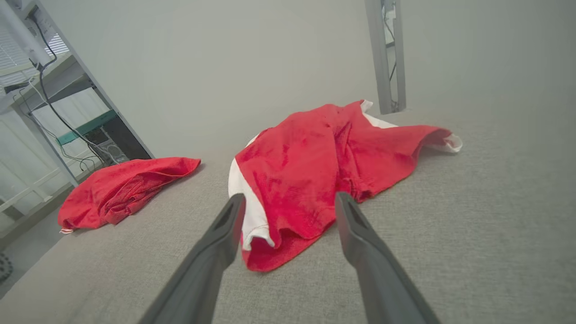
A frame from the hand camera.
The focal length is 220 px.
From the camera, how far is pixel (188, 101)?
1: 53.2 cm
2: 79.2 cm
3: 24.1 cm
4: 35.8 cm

2: 79.2 cm

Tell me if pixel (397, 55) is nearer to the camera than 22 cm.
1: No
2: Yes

1: No

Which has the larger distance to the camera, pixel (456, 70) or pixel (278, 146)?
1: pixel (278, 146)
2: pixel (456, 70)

2: pixel (456, 70)

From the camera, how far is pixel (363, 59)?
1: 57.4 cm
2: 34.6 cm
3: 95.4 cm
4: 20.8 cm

1: 57.4 cm

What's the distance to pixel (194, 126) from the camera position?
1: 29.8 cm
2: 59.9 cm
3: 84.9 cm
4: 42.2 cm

3: 84.9 cm

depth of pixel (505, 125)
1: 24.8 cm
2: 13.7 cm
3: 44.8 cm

1: 24.8 cm

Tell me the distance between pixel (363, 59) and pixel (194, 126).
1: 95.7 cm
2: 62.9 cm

2: 62.9 cm

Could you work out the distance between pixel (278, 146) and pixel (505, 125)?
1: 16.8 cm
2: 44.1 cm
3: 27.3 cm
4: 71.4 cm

3: 27.3 cm

